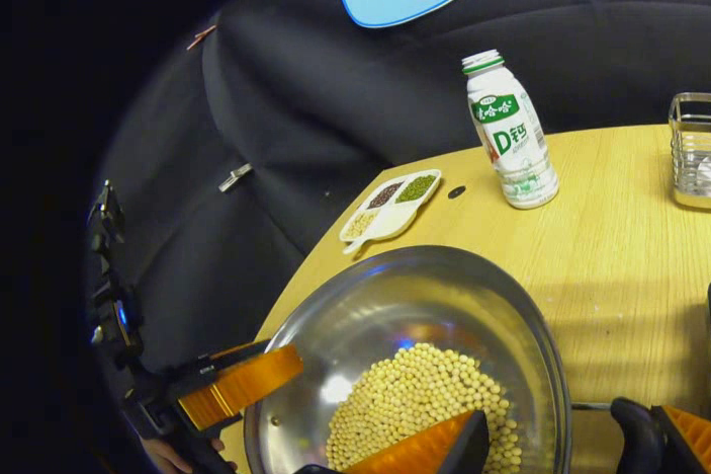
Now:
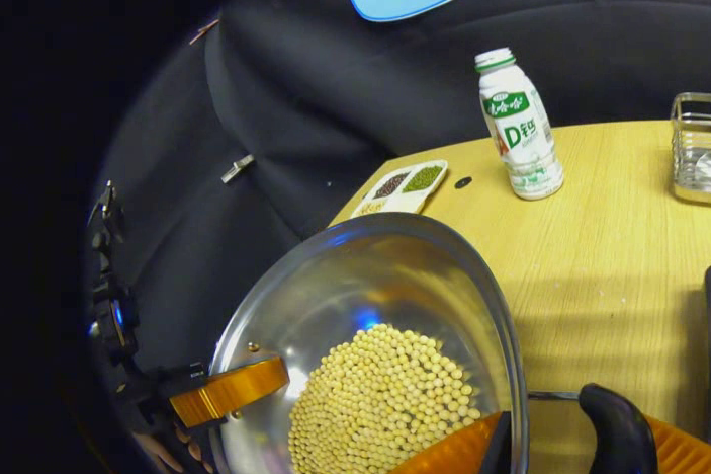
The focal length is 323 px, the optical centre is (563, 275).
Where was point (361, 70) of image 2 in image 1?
[355, 78]
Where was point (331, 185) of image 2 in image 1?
[328, 195]
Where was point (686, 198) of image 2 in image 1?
[687, 204]
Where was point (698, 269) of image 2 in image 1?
[701, 282]
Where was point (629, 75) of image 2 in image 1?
[626, 78]
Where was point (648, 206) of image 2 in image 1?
[648, 213]
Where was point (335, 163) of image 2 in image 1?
[331, 172]
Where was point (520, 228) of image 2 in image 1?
[513, 238]
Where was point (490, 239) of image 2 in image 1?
[481, 250]
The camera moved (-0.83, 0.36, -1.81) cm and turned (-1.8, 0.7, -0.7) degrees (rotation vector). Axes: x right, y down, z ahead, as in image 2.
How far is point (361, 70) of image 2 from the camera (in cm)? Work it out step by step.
Match in image 1: (355, 78)
Lens distortion: too large to triangulate
Depth: about 44.5 cm
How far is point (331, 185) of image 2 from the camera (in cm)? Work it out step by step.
Match in image 1: (328, 195)
Lens distortion: too large to triangulate
Depth: about 64.1 cm
